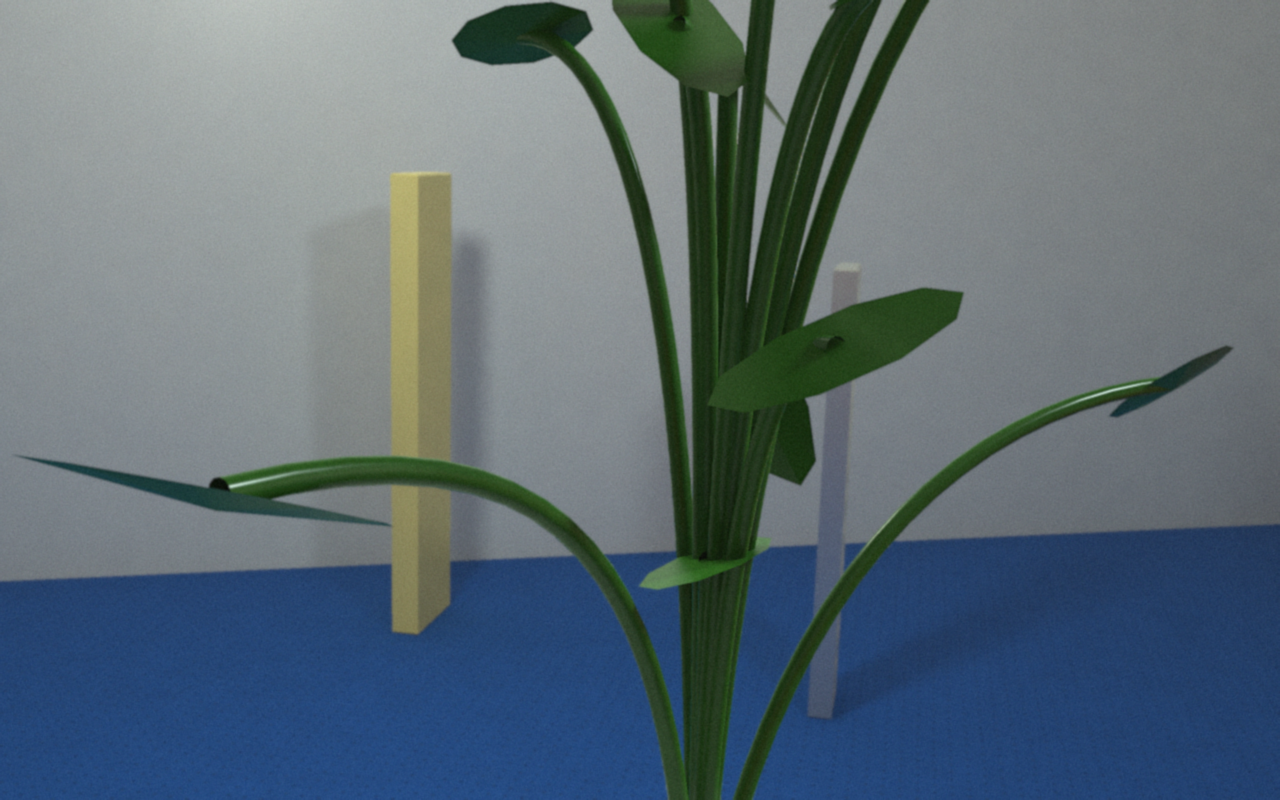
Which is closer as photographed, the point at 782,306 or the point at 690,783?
the point at 782,306

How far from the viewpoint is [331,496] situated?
3220 millimetres

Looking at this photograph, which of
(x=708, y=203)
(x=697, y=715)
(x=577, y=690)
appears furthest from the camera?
(x=577, y=690)

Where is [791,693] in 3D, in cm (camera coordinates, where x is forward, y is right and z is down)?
(27.5, 3.1, 6.1)

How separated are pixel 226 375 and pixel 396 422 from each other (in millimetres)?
600

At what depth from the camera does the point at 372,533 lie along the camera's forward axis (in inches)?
128.39

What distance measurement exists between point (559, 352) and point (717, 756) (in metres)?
3.038

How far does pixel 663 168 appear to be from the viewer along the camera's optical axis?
3262 mm

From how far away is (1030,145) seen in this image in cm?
348.4

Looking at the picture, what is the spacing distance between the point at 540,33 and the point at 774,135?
3.104m

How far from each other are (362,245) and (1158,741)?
6.553ft

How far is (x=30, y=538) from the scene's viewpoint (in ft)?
10.077

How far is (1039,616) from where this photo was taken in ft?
10.018

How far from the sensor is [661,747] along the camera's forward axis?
25.4cm

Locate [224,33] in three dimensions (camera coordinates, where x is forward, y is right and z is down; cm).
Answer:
(296.6, -92.4, -81.5)

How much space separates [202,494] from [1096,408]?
3.770 meters

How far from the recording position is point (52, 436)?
304.1 centimetres

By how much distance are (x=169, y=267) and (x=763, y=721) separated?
117.67 inches

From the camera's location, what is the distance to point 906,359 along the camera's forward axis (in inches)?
138.41

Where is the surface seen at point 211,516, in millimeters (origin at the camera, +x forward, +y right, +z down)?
(3160, -1015, 276)

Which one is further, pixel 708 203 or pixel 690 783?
pixel 690 783

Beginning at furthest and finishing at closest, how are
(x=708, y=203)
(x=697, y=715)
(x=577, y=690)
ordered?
(x=577, y=690), (x=697, y=715), (x=708, y=203)

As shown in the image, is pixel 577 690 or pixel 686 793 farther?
pixel 577 690
